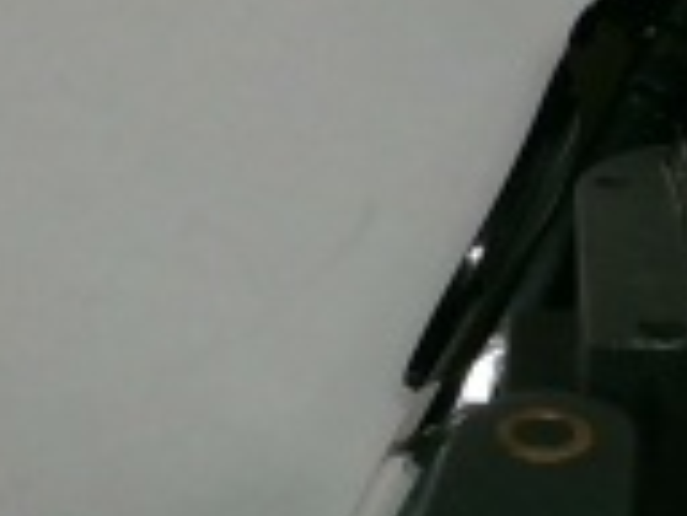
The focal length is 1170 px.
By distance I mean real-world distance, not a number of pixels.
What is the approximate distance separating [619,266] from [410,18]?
5.4 centimetres

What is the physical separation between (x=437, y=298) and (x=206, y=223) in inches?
0.97

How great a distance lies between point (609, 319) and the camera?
0.075 meters

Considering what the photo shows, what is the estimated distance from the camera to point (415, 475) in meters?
0.108

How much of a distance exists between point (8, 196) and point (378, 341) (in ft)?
0.132

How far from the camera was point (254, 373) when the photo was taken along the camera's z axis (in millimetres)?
114

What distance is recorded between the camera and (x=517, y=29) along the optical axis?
12.4cm

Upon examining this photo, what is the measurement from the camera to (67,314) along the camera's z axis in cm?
11.8

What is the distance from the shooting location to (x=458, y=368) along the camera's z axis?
0.345ft

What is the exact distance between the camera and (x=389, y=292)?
11.5 centimetres

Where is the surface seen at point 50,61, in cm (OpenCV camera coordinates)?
(-3.0, -2.1, 12.9)

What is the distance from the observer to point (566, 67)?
113 millimetres

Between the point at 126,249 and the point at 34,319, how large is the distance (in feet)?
0.034

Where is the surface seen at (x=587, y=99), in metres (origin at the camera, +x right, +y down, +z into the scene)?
(0.022, -0.014, 0.102)

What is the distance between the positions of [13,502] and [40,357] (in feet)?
0.043

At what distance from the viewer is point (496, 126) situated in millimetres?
119

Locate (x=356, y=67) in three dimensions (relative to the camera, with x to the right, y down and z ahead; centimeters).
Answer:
(0.2, -2.0, 12.5)
